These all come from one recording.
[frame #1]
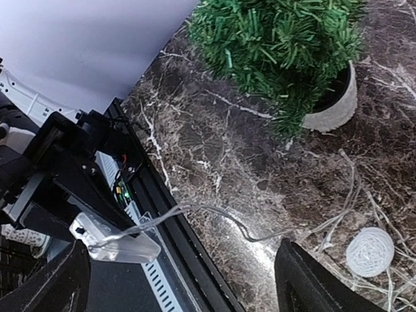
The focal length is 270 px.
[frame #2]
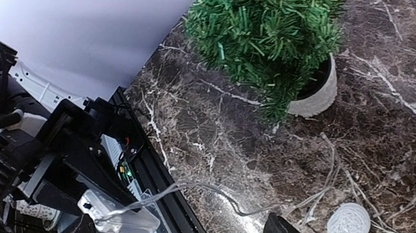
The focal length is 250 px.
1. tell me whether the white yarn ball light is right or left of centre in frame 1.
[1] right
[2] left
1
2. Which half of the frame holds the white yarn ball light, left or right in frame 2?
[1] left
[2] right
2
